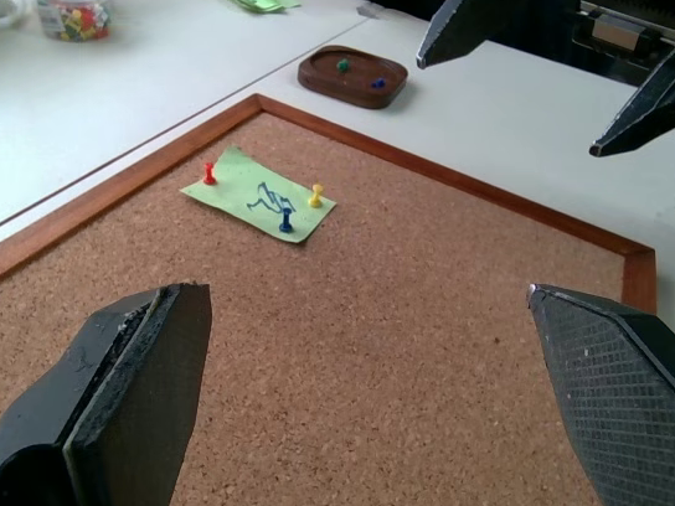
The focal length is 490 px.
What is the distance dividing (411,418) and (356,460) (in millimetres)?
31

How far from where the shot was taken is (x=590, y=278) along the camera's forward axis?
0.288 m

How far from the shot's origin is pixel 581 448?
8.4 centimetres

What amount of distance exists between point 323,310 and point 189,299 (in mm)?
146

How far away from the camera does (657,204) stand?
0.377 metres

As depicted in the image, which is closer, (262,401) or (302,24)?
(262,401)

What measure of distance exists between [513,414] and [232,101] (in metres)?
0.297

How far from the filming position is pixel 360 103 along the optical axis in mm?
408

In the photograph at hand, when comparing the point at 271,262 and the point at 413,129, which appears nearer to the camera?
the point at 271,262

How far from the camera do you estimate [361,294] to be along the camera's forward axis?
24.6cm

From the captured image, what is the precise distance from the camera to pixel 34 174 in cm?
26.1

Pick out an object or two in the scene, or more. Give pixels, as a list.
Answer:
- counter (82, 127)

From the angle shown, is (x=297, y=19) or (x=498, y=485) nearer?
(x=498, y=485)

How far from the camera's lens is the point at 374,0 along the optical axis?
66.9 cm

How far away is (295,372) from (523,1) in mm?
188

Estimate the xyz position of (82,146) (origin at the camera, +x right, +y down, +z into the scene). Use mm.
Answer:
(-154, -64, 289)

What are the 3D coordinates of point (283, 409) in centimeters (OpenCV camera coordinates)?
(-2.1, 6.2, 19.0)

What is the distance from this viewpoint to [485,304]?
25.6 cm
